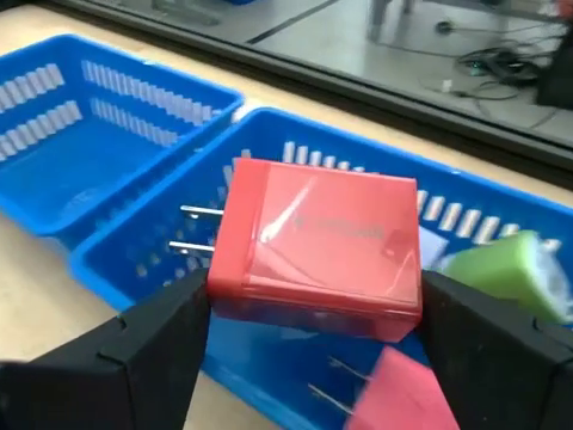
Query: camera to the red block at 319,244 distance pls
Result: Depth: 99 mm.
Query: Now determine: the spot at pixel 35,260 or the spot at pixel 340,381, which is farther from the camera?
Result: That's the spot at pixel 35,260.
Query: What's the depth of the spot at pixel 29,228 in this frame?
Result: I'd estimate 128 mm.
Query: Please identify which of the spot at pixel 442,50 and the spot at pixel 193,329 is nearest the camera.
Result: The spot at pixel 193,329 is closer to the camera.
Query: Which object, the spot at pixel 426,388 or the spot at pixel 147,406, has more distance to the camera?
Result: The spot at pixel 426,388, by depth.
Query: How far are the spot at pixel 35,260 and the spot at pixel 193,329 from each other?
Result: I get 146 mm.
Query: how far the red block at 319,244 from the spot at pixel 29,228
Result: Roughly 101 mm in a straight line.
